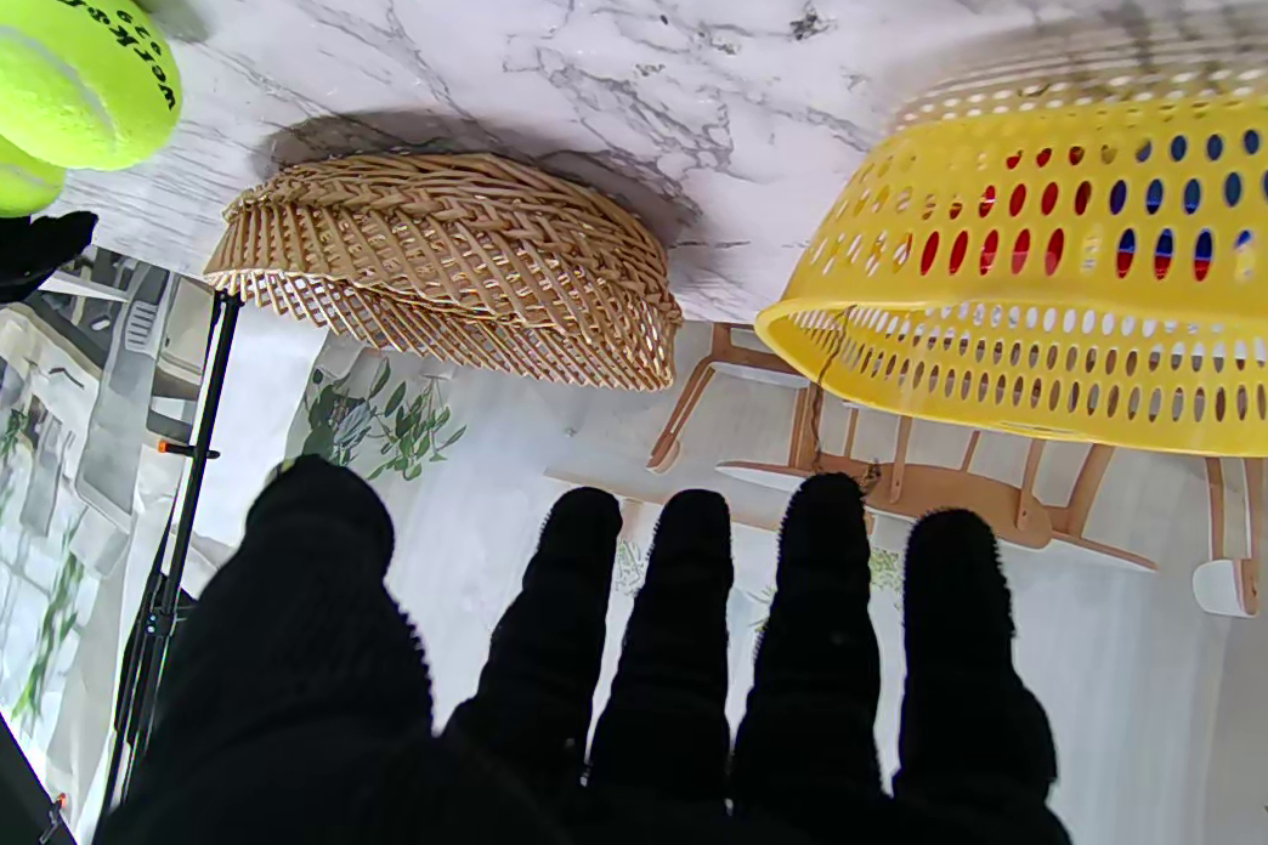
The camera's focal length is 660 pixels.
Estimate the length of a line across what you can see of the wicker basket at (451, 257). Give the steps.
Actual size ≈ 24.5 cm
Edge pixels: (229, 210), (672, 298)
Apparent size = √((672 − 229)² + (298 − 210)²) = 452 px
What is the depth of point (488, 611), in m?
0.836
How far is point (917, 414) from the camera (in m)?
0.302
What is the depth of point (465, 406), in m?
0.942
